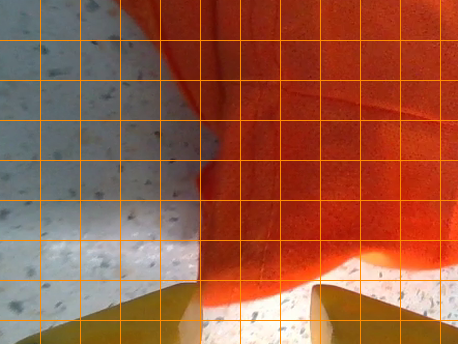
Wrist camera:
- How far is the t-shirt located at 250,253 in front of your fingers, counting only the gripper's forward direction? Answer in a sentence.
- The forward distance from the fingertips along the tool axis to the t-shirt located at 250,253 is 0.9 inches.
